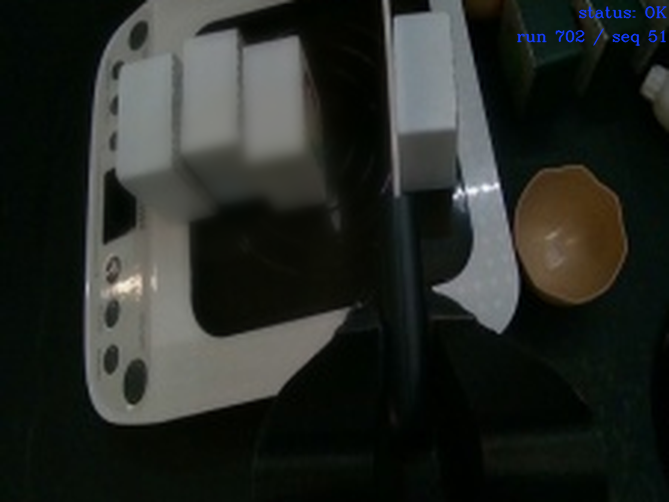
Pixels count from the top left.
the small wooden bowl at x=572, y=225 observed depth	19.9 cm
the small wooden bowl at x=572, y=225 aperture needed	4.2 cm
